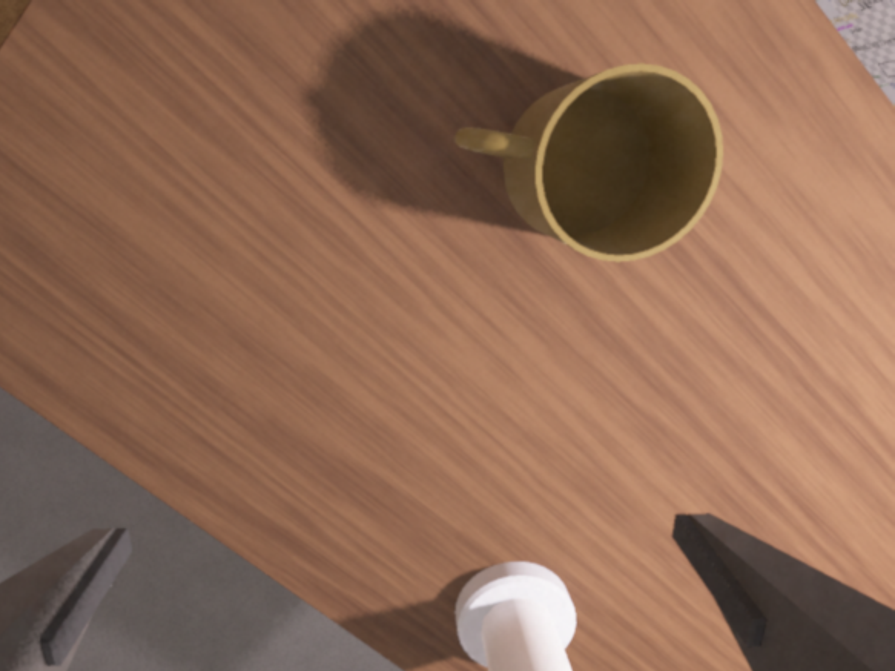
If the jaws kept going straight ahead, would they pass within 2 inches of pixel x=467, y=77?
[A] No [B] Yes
A
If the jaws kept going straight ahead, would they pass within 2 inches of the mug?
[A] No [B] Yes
A
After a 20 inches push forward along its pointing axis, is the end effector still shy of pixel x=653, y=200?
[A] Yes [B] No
B
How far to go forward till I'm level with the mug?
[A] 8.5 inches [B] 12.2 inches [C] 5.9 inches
B
